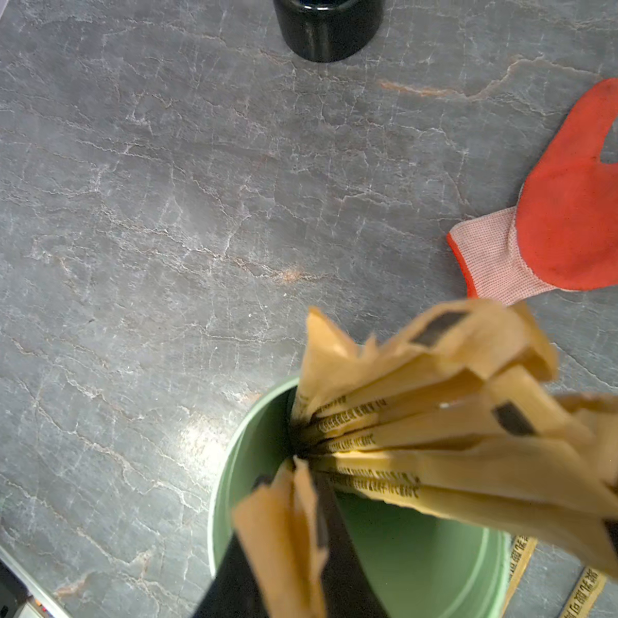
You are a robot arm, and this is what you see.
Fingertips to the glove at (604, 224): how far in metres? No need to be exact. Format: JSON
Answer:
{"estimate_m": 0.28}
